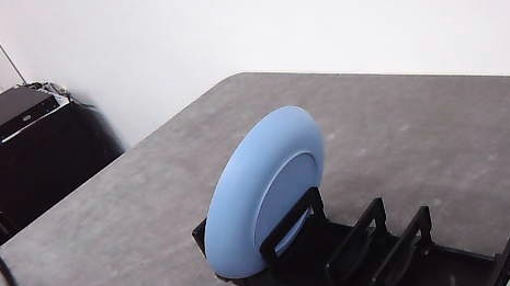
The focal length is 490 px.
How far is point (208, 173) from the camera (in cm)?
82.1
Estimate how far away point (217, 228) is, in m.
0.460
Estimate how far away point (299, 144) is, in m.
0.498
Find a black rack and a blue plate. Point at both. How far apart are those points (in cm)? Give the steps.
Black rack: pixel (385, 283), depth ≈ 45.5 cm
Blue plate: pixel (275, 162), depth ≈ 47.2 cm
Gap in the image plane ≈ 15.1 cm
Depth gap = 47.2 - 45.5 = 1.7 cm
Distance = √(gap in the image plane² + depth gap²) = √(15.1² + 1.7²) = 15.2 cm
